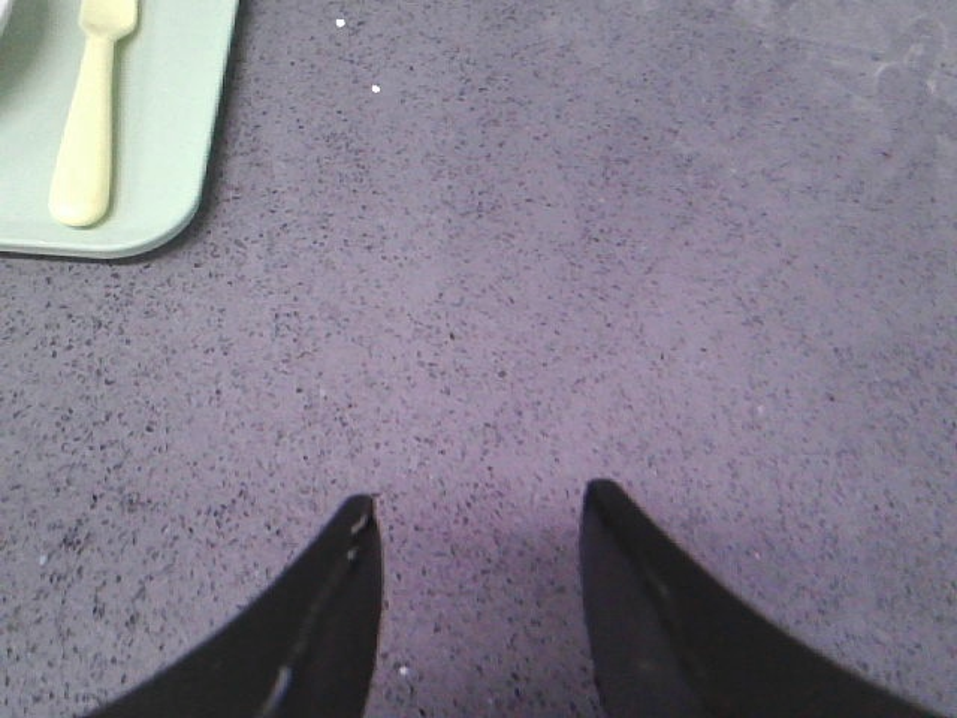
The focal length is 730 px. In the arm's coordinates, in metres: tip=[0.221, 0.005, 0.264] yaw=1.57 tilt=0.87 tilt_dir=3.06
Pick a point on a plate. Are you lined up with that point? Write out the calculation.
Plate: pixel (171, 63)
Spot straight below the gripper: (446, 659)
Offset right in the image: about -0.134 m
Offset up in the image: about 0.261 m
Image right, in the arm's axes = (cos(yaw), sin(yaw)) = (cos(1.57), sin(1.57)) = (0.001, 1.000)
Image up, in the arm's axes = (-sin(yaw), cos(yaw)) = (-1.000, 0.001)
Move = offset right * image right + offset up * image up = -0.134 * (0.001, 1.000) + 0.261 * (-1.000, 0.001) = (-0.261, -0.134) m
Target = tip + move = (0.221, 0.005) + (-0.261, -0.134) = (-0.040, -0.129) m
Distance to move = sqrt((-0.261)^2 + (-0.134)^2) = 0.293 m
Lined up (within 0.02 m)? 0.293 >= 0.02, so no
